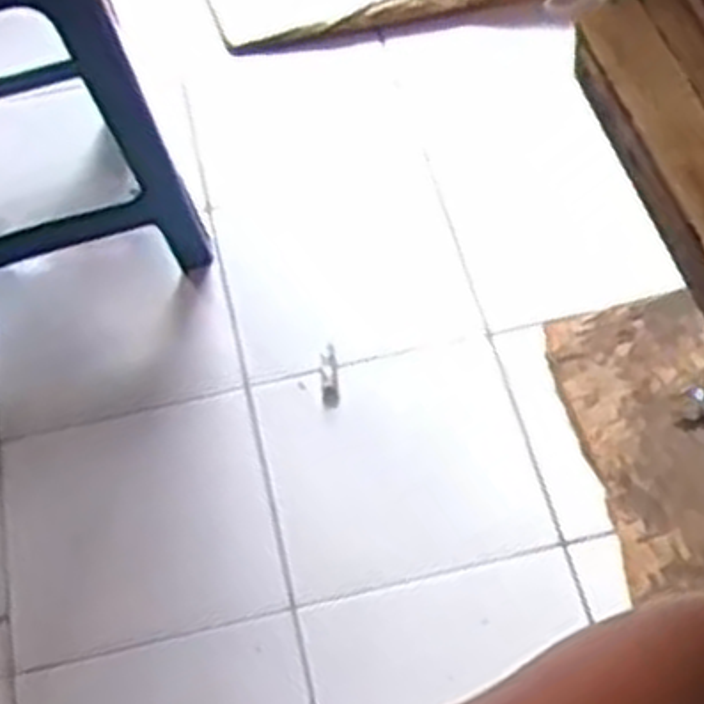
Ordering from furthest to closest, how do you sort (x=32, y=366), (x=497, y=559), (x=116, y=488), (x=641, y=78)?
1. (x=32, y=366)
2. (x=116, y=488)
3. (x=497, y=559)
4. (x=641, y=78)

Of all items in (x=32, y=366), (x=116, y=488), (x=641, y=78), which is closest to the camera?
(x=641, y=78)

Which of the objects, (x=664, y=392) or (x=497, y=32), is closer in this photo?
(x=664, y=392)

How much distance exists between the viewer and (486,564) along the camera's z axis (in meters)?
1.50

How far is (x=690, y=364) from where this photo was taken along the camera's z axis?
162.3cm

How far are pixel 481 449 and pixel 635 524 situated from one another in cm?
20.2

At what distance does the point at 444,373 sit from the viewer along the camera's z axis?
1670mm

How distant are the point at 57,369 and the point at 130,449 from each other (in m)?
0.22

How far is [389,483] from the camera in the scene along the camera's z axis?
1.58 metres

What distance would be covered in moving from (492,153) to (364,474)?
0.61 meters

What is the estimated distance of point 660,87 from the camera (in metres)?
0.61

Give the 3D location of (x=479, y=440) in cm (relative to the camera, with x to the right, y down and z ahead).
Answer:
(15.2, 10.6, 160.8)

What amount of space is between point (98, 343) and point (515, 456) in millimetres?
594

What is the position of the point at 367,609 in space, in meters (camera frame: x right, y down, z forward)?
(0.018, 0.285, 1.503)

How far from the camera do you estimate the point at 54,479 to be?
1.65 metres

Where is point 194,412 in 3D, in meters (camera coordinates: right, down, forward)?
(-0.196, 0.075, 1.687)

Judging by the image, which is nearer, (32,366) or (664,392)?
(664,392)

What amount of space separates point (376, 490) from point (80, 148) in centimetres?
75.0

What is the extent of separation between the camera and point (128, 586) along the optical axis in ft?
5.24

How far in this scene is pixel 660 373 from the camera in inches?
63.98

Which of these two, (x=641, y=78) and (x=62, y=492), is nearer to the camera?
(x=641, y=78)

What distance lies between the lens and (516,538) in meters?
1.50

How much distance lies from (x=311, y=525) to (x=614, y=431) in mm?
374
